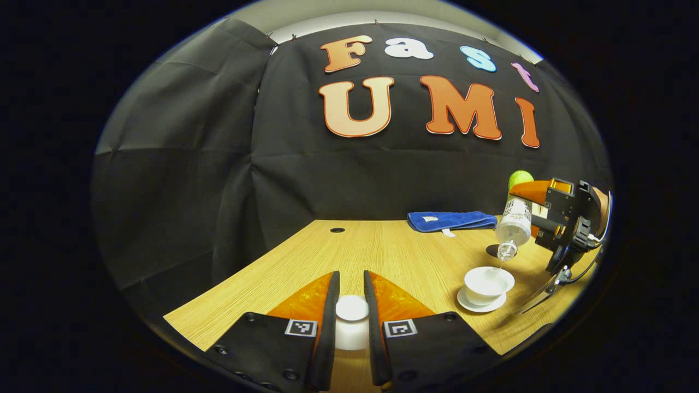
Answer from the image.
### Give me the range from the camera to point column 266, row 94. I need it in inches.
I'd estimate 24.2 in.

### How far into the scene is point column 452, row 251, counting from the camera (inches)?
I'd estimate 16.1 in.

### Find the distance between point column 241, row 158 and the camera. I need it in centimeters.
It's roughly 58.6 cm from the lens.

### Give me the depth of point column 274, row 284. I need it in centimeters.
Around 27.8 cm.

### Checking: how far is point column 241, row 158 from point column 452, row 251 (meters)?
I'd say 0.825 m.

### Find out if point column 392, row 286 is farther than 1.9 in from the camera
Yes

